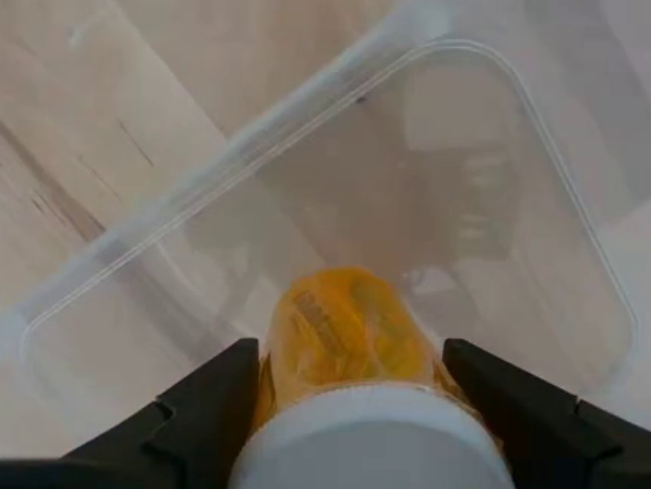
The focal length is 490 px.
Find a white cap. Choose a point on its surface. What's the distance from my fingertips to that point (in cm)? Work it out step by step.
Where the fingertips would meet: pixel (358, 357), depth ≈ 10.9 cm
White cap: pixel (372, 465), depth ≈ 6.9 cm
Forward = object depth - fingertip depth = 6.9 - 10.9 = -4.0 cm
Right of the fingertips ≈ -0.2 cm
Down from the fingertips ≈ 0.8 cm
Straight-line distance = √(forward² + right² + down²) = √((-4.0)² + (-0.2)² + 0.8²) = 4.1 cm
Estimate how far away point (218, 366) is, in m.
0.089
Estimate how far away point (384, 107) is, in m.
0.126
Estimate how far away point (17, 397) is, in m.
0.167
